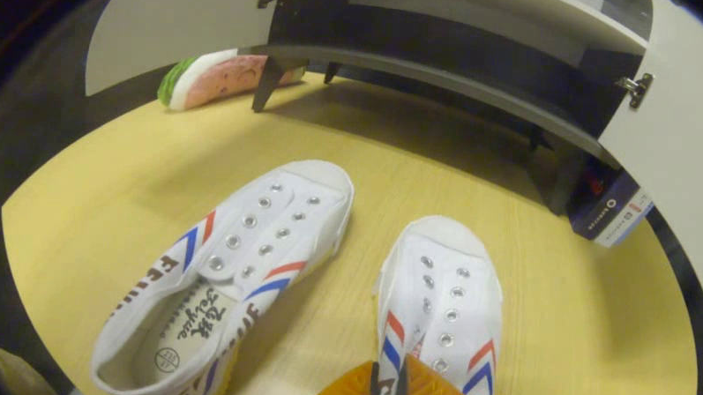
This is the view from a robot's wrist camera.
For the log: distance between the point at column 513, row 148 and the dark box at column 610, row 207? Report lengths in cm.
A straight line from the point at column 513, row 148 to the dark box at column 610, row 207 would be 22.8 centimetres long.
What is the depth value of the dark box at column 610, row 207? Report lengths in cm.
The estimated depth of the dark box at column 610, row 207 from the camera is 22.6 centimetres.
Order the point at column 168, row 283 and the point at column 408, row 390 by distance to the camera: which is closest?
The point at column 168, row 283 and the point at column 408, row 390 differ in depth, and the closer of them is the point at column 408, row 390.
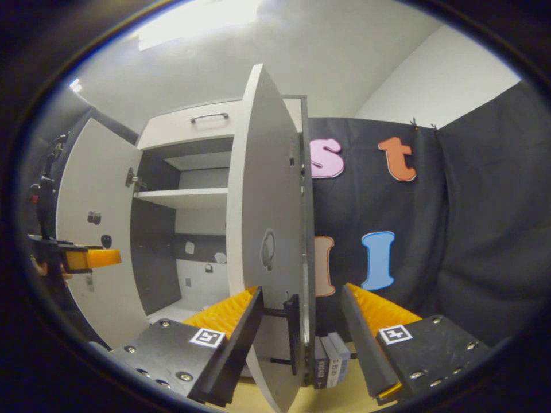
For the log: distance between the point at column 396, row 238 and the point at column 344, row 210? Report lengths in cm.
A straight line from the point at column 396, row 238 to the point at column 344, row 210 would be 24.3 centimetres long.
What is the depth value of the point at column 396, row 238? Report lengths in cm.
The estimated depth of the point at column 396, row 238 from the camera is 56.7 centimetres.
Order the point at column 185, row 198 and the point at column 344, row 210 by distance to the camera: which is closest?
The point at column 185, row 198 and the point at column 344, row 210 differ in depth, and the closer of them is the point at column 185, row 198.
